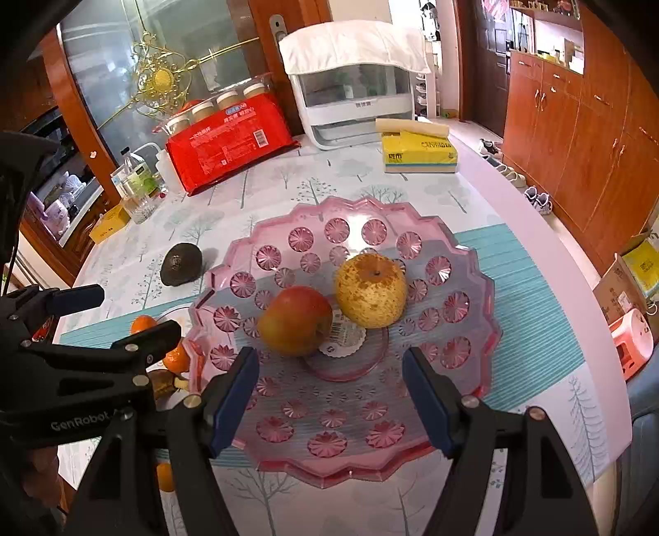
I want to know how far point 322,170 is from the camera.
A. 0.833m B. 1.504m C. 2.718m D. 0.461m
D. 0.461m
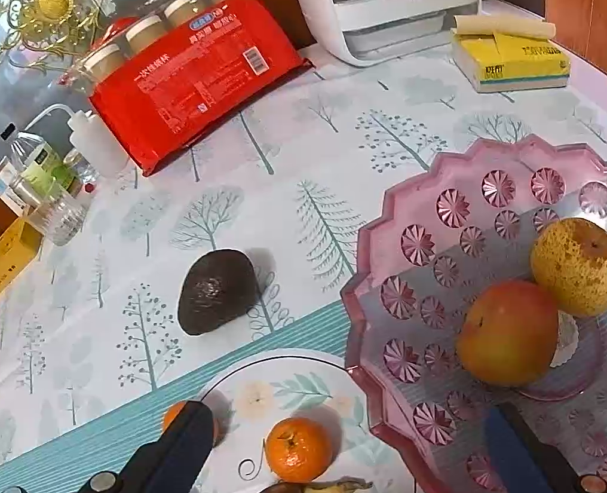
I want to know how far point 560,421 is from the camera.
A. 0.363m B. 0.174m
B. 0.174m
